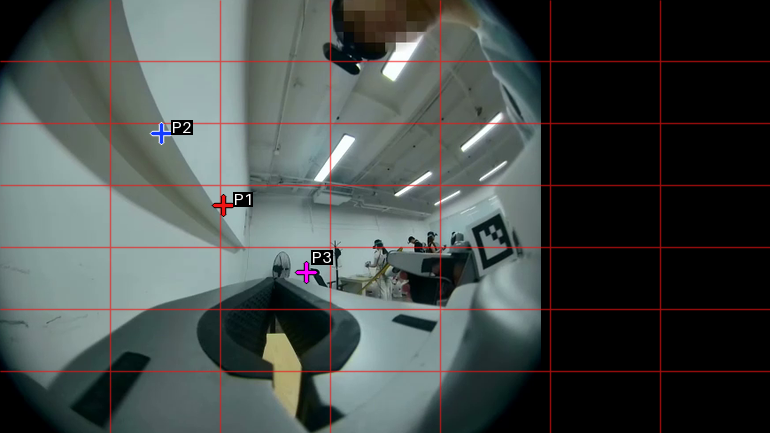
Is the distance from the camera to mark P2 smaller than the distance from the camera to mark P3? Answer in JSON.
{"value": true}
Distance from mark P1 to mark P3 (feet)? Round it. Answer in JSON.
{"value_ft": 10}
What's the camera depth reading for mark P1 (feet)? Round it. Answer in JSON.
{"value_ft": 3}
